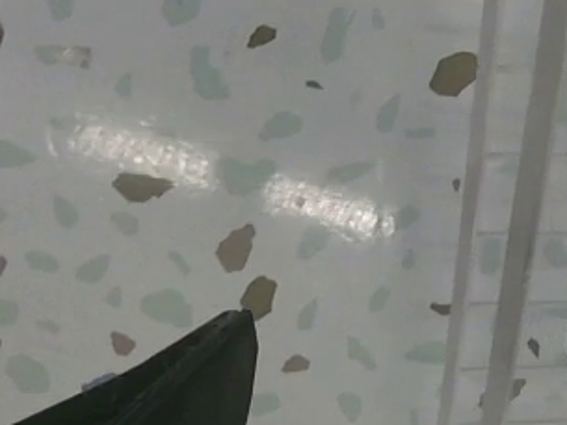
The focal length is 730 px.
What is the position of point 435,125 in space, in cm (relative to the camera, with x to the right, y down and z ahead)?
(5.5, -3.2, 25.9)

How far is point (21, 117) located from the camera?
10.11 inches

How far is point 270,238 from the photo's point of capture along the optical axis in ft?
0.906

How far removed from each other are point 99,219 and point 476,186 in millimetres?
136

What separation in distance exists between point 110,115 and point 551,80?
0.501 feet

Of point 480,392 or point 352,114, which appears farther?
point 480,392

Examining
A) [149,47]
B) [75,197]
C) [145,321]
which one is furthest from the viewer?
[145,321]

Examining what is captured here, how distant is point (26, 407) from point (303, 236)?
12.9 cm

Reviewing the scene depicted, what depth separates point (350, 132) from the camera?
10.24 inches

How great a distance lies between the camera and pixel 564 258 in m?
0.282

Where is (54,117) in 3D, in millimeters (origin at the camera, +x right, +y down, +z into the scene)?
(-74, -31, 257)

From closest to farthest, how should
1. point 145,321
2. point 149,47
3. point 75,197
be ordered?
point 149,47
point 75,197
point 145,321

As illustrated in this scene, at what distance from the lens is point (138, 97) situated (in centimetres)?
25.4

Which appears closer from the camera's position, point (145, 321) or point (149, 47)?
point (149, 47)

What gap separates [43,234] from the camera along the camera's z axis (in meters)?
0.274

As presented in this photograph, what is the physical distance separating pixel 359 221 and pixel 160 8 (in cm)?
10.0

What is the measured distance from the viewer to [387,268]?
283 millimetres

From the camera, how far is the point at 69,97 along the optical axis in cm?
25.4

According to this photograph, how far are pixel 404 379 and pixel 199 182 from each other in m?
0.119

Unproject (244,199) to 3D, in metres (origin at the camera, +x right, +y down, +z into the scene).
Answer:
(-0.013, -0.005, 0.270)

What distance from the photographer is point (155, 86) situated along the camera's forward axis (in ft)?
0.829

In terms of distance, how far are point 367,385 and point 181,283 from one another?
8.8 centimetres
